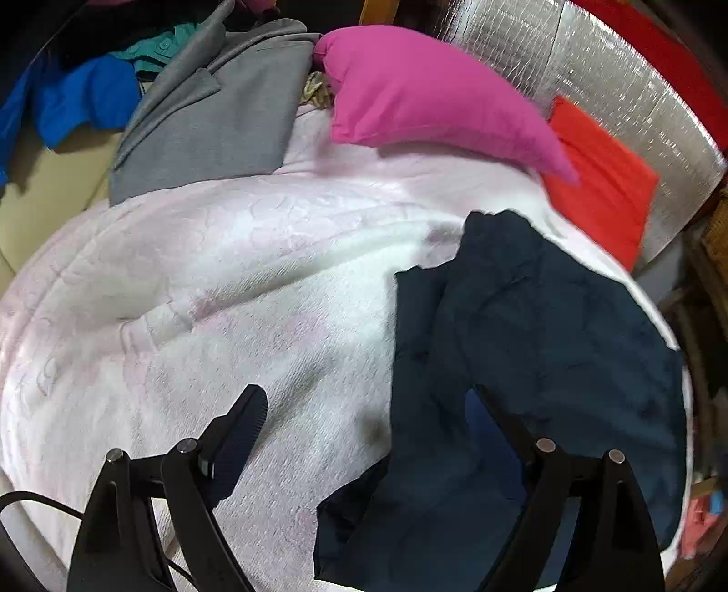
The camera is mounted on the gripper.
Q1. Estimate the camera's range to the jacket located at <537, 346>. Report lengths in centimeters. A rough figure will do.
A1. roughly 16 centimeters

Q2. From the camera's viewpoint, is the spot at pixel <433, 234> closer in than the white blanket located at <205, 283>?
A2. no

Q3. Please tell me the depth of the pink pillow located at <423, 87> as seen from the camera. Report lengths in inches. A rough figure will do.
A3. roughly 8 inches

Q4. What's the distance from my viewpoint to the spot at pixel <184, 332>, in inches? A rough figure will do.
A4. roughly 7 inches

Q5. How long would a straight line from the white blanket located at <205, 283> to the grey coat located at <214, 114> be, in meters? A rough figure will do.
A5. roughly 0.26 meters

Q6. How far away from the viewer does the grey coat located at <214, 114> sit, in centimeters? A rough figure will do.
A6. roughly 26 centimeters

